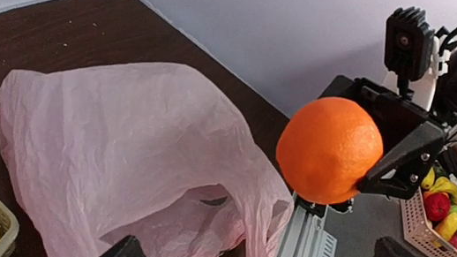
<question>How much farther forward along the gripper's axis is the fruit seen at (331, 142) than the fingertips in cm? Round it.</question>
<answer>about 8 centimeters</answer>
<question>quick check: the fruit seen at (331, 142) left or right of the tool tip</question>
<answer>right</answer>
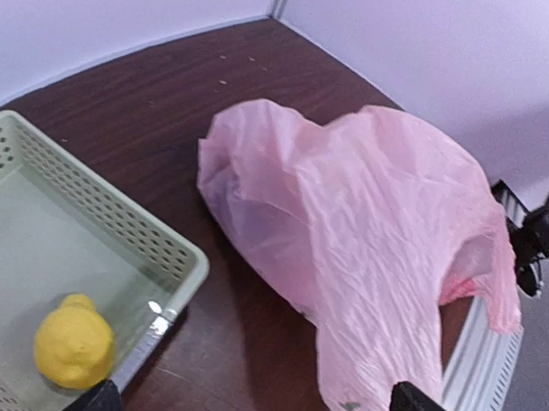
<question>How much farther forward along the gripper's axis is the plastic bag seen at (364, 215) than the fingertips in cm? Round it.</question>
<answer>about 14 centimeters</answer>
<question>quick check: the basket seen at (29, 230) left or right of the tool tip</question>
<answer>left</answer>
